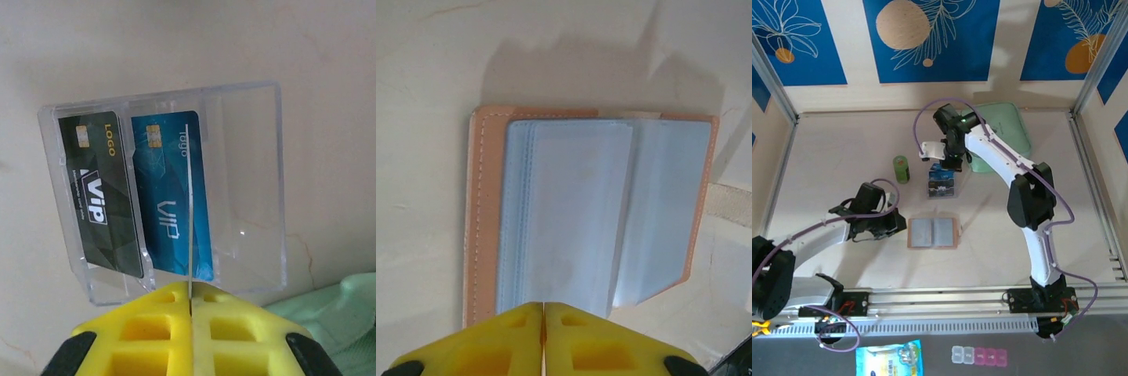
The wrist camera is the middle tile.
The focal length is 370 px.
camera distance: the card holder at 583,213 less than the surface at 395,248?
No
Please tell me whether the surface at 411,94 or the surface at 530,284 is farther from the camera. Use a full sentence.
When the surface at 411,94 and the surface at 530,284 are compared by camera distance, the farther is the surface at 530,284.
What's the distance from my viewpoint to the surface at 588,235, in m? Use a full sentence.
The z-distance from the camera to the surface at 588,235 is 0.157 m.
